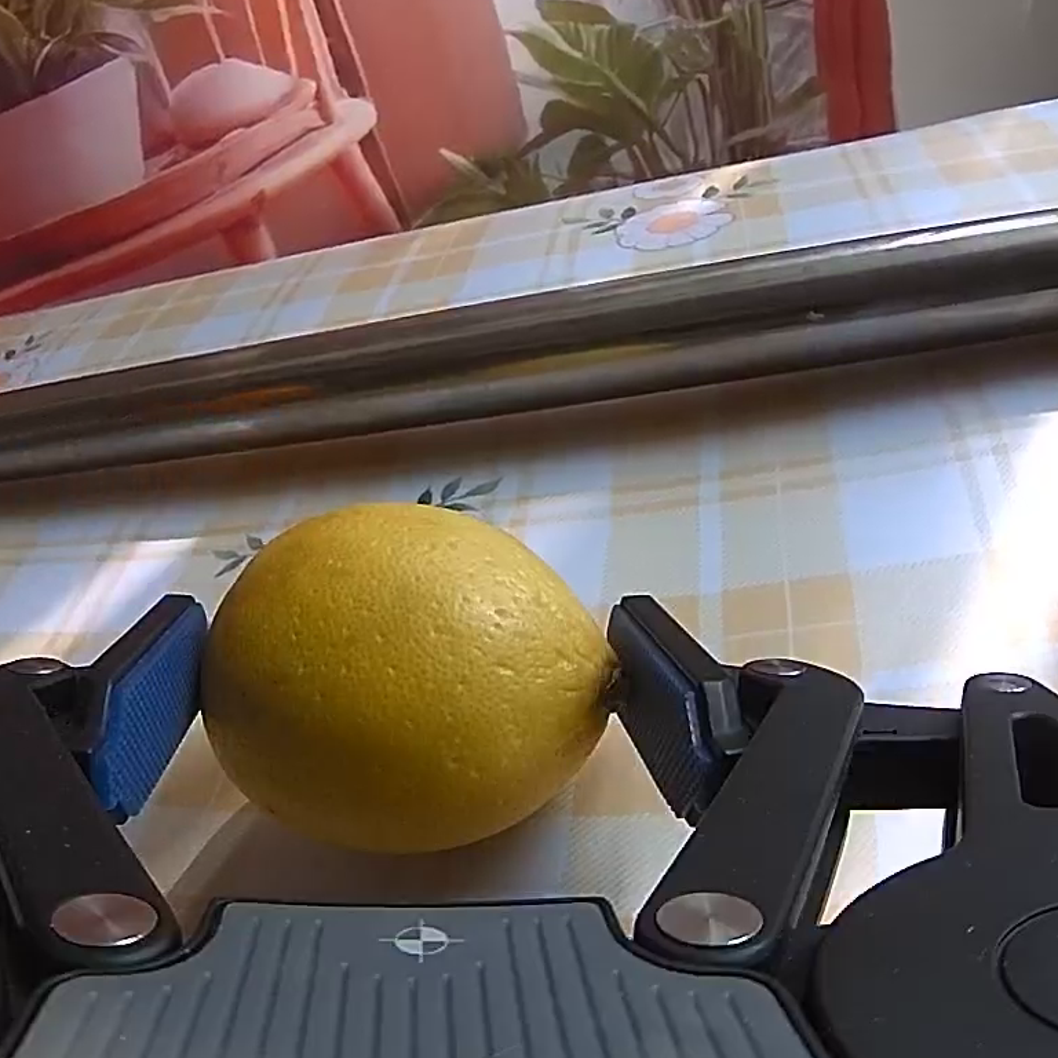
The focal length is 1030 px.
Edge to edge, the lemon @ [409, 675] spans 5.1 centimeters.
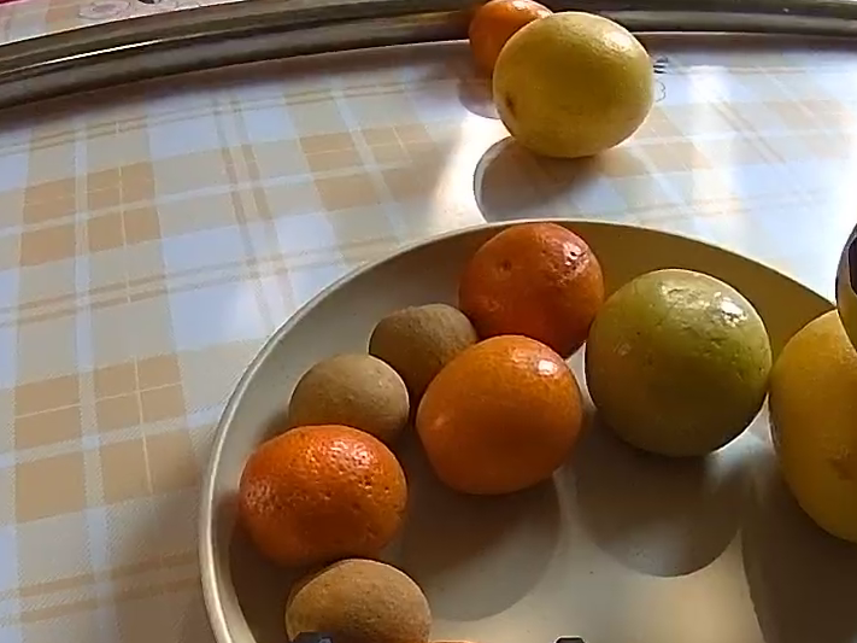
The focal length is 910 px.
Edge to edge, the green-yellow fruit @ [675, 363] spans 4.7 centimeters.
